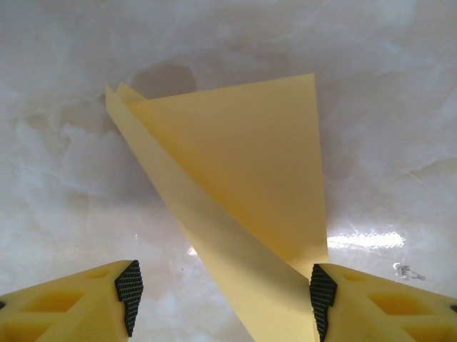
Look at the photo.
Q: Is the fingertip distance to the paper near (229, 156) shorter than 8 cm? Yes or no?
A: yes
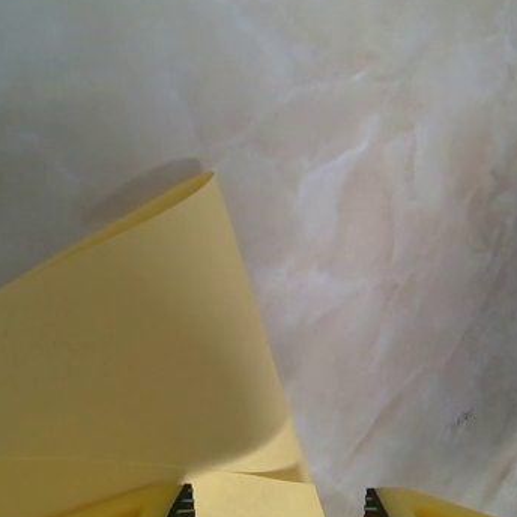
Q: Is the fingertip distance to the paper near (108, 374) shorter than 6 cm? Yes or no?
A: yes
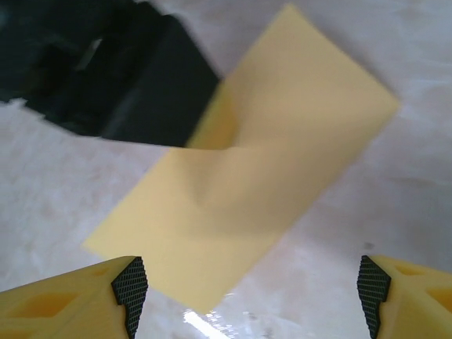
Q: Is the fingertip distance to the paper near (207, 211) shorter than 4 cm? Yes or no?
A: no
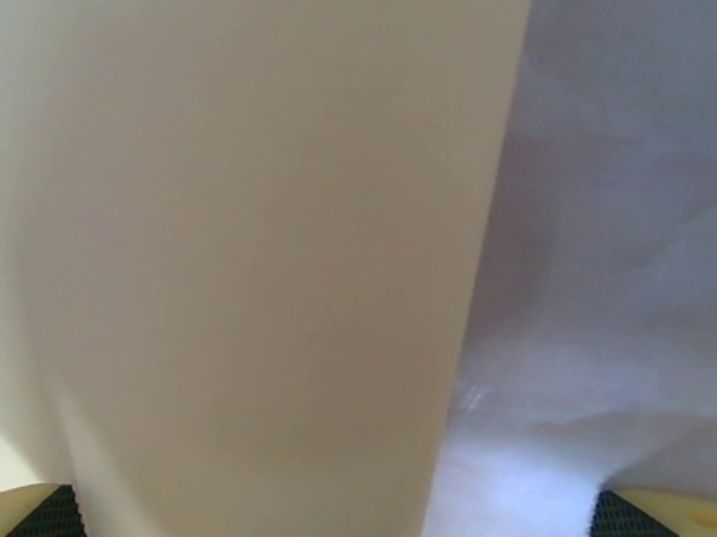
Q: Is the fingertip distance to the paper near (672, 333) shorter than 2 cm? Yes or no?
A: no
